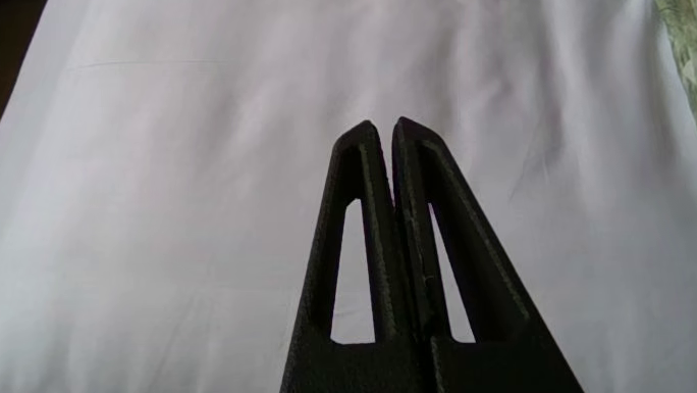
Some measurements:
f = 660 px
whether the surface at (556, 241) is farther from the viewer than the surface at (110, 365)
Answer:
yes
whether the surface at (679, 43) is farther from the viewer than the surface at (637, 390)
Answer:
yes
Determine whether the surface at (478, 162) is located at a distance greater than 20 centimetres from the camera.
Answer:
yes
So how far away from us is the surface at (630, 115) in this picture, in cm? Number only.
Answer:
38.3
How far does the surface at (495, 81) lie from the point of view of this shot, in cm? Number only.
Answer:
39.6
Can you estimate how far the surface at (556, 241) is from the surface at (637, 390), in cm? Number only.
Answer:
7.8
